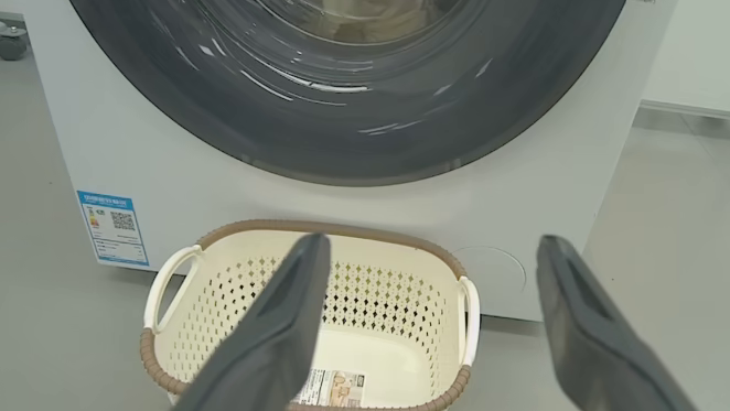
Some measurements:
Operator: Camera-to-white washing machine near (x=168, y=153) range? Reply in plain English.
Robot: The camera is 581 mm from the white washing machine near (x=168, y=153).
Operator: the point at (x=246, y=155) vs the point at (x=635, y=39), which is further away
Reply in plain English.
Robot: It would be the point at (x=246, y=155).
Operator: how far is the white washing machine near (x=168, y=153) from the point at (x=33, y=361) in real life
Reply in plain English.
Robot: My estimate is 272 mm.
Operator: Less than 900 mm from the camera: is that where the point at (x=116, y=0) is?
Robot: Yep
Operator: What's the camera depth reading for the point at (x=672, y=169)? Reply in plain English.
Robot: That's 1027 mm.
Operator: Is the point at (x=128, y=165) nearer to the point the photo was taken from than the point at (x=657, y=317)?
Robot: Yep
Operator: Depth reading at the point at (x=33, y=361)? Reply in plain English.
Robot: It's roughly 625 mm from the lens.
